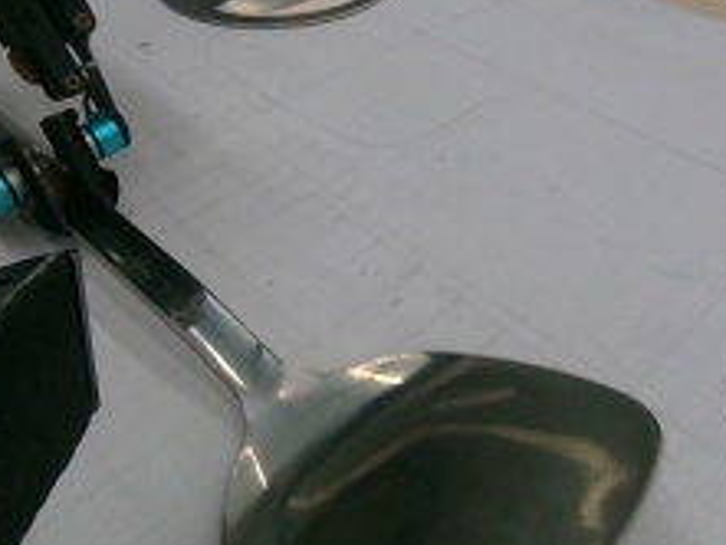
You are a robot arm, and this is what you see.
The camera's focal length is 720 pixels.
Which is at less depth: the spot at 34,119 or the broad blade at 448,497?
Answer: the broad blade at 448,497
Give me the range from the camera to the spot at 119,444.
Answer: 197 millimetres
What's the distance from my viewpoint to the spot at 402,457?
Answer: 187 millimetres
The spot at 80,83 and the spot at 139,87: which of them is farther from the lens?
Answer: the spot at 139,87
Taking the spot at 504,500 as the reference, how far behind it is the spot at 280,109 in depth?
Answer: 141 millimetres
